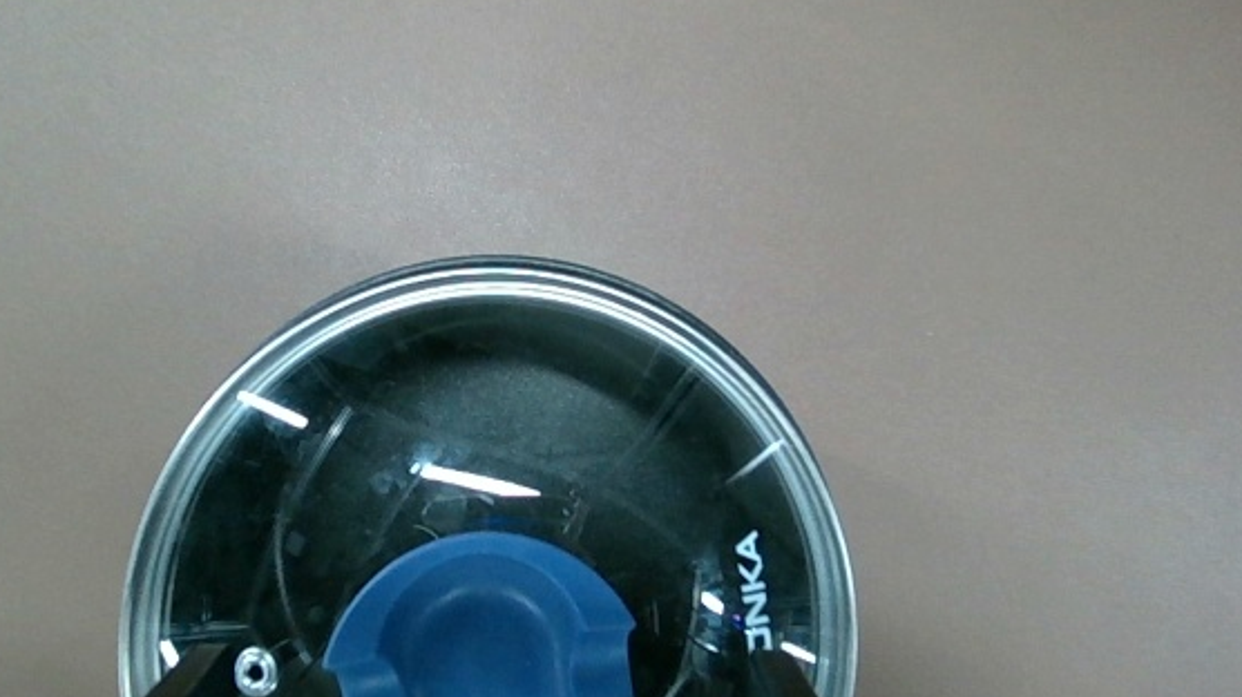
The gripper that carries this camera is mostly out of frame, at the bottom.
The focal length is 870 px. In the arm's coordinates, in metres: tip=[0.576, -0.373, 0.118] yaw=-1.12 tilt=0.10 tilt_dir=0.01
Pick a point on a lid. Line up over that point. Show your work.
Lid: at (539, 400)
Spot straight below the gripper: (495, 665)
Gap right in the image ~ 0.011 m
Gap up in the image ~ 0.047 m
Image right, in the arm's axes = (cos(yaw), sin(yaw)) = (cos(-1.12), sin(-1.12)) = (0.436, -0.900)
Image up, in the arm's axes = (-sin(yaw), cos(yaw)) = (0.900, 0.436)
Move = gap right * image right + gap up * image up = 0.011 * (0.436, -0.900) + 0.047 * (0.900, 0.436) = (0.047, 0.011) m
Target = tip + move = (0.576, -0.373) + (0.047, 0.011) = (0.623, -0.362) m
Length of the move = sqrt(0.047**2 + 0.011**2) = 0.048 m
Lined up before the move (within 0.02 m)? 0.048 >= 0.02, so no
